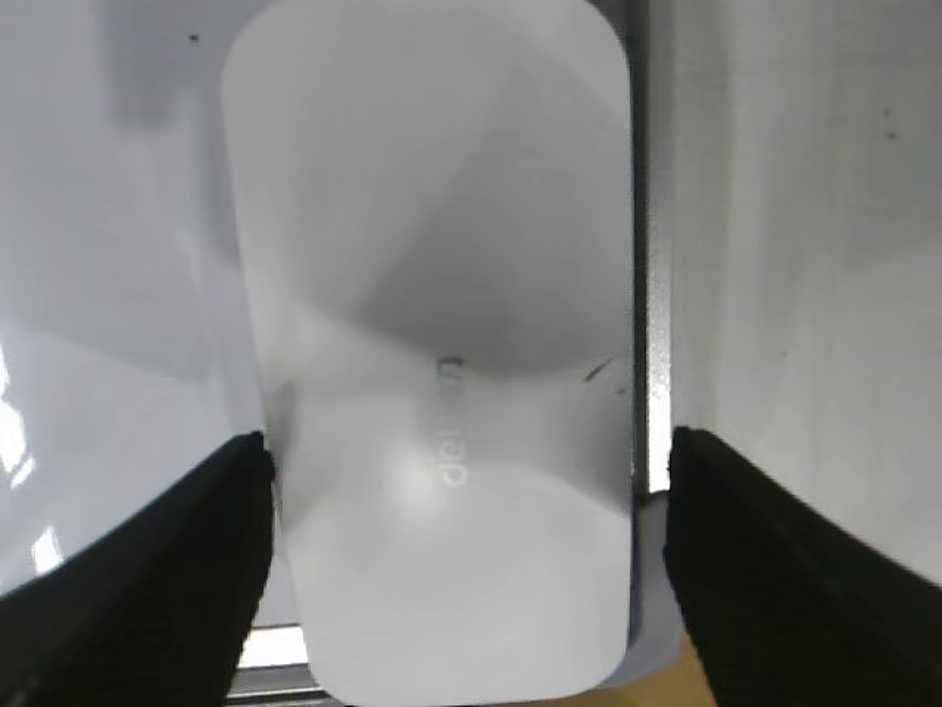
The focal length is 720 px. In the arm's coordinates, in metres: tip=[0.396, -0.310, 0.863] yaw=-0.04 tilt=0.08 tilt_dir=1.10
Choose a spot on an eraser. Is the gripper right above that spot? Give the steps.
Eraser: at (434, 338)
Where the gripper would land: (467, 478)
Error right in the image: about -0.005 m
Error up in the image: about 0.025 m
Image right, in the arm's axes = (cos(yaw), sin(yaw)) = (cos(-0.04), sin(-0.04)) = (0.999, -0.040)
Image up, in the arm's axes = (-sin(yaw), cos(yaw)) = (0.040, 0.999)
Move = error right * image right + error up * image up = -0.005 * (0.999, -0.040) + 0.025 * (0.040, 0.999) = (-0.004, 0.025) m
New position = tip + move = (0.396, -0.310) + (-0.004, 0.025) = (0.392, -0.285) m
Distance to move = sqrt((-0.004)^2 + 0.025^2) = 0.025 m
Lined up (within 0.02 m)? 0.025 >= 0.02, so no
